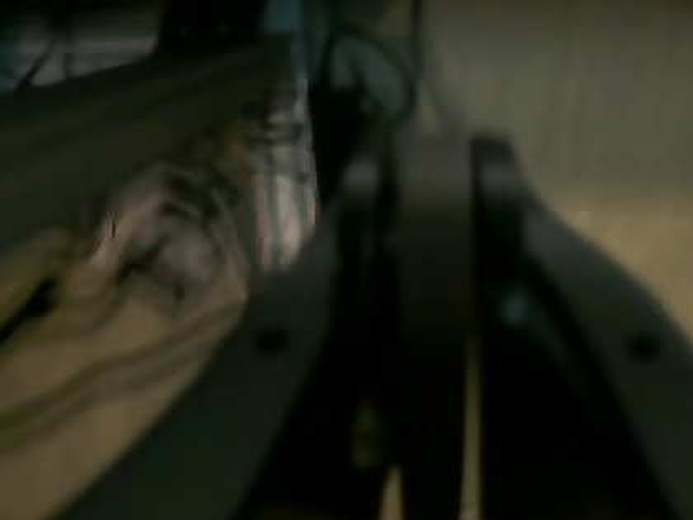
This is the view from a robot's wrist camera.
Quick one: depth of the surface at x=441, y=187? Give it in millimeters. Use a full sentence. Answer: Measured from the camera, the surface at x=441, y=187 is 102 millimeters away.
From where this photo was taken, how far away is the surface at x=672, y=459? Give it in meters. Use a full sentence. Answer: The surface at x=672, y=459 appears at a camera distance of 0.066 meters.
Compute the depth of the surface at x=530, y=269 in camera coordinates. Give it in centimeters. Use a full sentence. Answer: The camera is separated from the surface at x=530, y=269 by 9.2 centimeters.
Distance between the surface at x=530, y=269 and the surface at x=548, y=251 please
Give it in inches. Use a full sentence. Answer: Measured in 3D, the distance from the surface at x=530, y=269 to the surface at x=548, y=251 is 0.1 inches.
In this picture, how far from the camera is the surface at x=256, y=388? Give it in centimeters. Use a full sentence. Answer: The z-distance from the camera to the surface at x=256, y=388 is 7.9 centimeters.
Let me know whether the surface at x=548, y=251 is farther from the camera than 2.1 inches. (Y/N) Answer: Y
